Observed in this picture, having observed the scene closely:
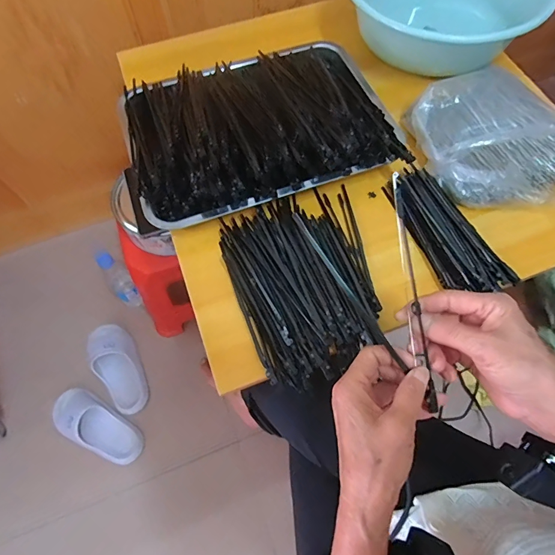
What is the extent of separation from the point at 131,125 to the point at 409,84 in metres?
0.424

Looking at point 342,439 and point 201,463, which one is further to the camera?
point 201,463

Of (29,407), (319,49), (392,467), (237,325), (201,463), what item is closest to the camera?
(392,467)

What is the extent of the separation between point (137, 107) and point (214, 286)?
0.275m

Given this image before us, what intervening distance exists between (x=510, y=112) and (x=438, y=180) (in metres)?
0.154

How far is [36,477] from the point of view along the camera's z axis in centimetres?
94.7

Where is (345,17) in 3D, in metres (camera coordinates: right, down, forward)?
(0.114, -0.437, 0.647)

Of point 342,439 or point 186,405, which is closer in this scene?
point 342,439

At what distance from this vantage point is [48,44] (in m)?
0.688

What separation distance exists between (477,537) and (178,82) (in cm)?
63.2

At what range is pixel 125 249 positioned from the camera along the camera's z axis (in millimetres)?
764

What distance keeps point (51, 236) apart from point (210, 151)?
882 millimetres

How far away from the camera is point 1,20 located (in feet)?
2.079

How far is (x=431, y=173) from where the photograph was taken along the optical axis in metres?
0.506

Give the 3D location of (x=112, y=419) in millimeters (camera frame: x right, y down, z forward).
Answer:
(-371, 319, 862)

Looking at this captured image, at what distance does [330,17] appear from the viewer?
0.651 m

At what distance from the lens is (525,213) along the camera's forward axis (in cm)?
48.8

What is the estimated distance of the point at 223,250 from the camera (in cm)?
47.0

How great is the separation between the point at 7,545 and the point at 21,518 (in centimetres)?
5.2

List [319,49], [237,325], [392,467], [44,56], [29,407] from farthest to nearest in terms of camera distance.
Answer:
1. [29,407]
2. [44,56]
3. [319,49]
4. [237,325]
5. [392,467]

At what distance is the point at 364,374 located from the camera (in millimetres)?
295

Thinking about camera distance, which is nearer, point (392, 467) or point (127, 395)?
point (392, 467)

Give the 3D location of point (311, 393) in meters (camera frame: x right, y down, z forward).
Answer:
(0.035, 0.121, 0.400)
